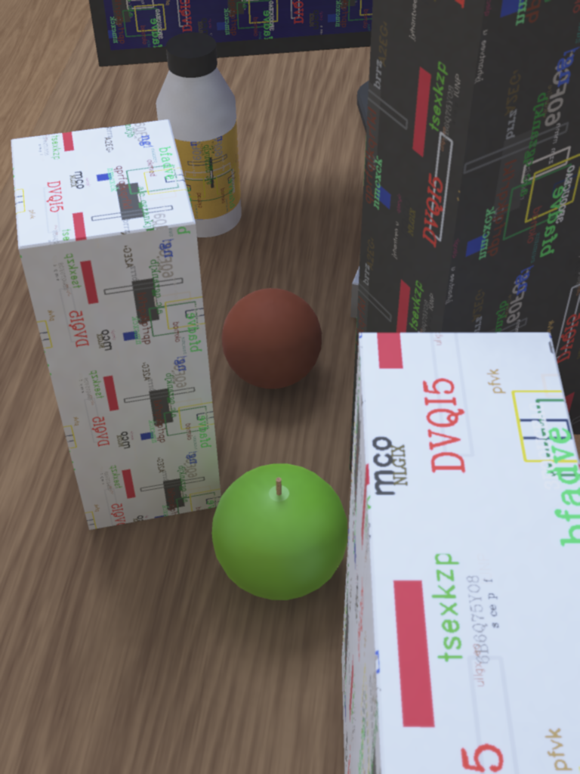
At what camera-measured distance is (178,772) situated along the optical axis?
46.1 centimetres

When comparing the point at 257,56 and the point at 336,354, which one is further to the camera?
the point at 257,56

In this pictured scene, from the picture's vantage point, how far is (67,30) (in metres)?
2.617

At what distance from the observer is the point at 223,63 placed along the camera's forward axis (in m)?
0.859

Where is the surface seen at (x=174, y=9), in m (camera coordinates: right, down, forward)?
(-0.073, -0.238, 0.671)

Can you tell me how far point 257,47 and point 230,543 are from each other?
362mm

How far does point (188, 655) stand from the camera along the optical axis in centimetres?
49.9

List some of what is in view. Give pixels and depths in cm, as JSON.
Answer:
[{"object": "ball", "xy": [271, 338], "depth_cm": 57.4}]

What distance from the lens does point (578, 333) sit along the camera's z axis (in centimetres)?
49.3

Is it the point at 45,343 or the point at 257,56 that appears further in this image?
the point at 257,56

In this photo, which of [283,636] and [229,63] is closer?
[283,636]

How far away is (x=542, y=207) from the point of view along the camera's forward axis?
1.354 feet

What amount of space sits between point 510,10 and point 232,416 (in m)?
0.315

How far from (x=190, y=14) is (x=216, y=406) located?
257 mm

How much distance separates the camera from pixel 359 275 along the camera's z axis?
1.546 ft

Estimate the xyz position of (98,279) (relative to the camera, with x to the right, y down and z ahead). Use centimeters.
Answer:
(-7.7, -4.4, 43.0)

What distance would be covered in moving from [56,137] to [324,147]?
0.348 metres

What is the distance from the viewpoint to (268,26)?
0.688 meters
